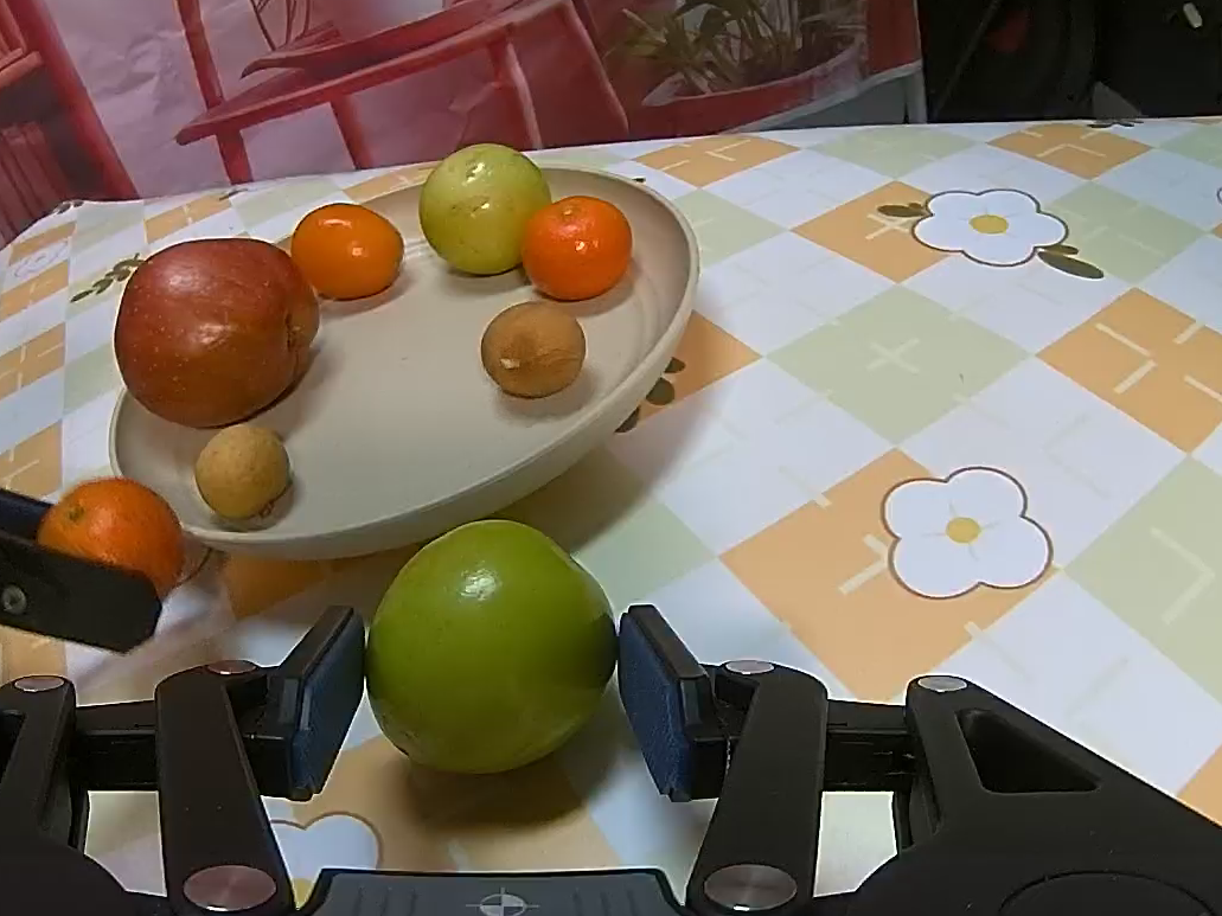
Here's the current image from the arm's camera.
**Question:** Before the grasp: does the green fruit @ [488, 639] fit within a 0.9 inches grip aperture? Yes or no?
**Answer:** no

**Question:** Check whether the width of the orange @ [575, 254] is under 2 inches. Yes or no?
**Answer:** yes

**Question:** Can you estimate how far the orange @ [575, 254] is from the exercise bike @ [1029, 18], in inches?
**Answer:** 42.6 inches

